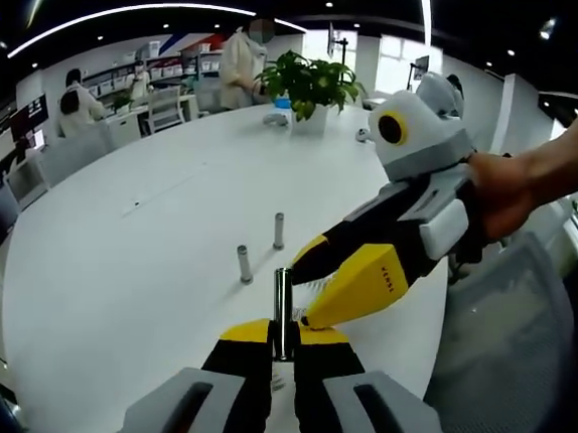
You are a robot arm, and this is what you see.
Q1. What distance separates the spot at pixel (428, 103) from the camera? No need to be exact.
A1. About 4 in from the camera.

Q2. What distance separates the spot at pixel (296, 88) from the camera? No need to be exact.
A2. About 26 in from the camera.

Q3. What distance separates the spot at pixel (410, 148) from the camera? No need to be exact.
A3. About 5 in from the camera.

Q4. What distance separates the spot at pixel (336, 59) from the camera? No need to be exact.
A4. About 149 in from the camera.

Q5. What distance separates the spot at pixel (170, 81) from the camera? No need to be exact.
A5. About 151 in from the camera.

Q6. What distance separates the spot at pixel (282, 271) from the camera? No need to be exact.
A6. About 5 in from the camera.

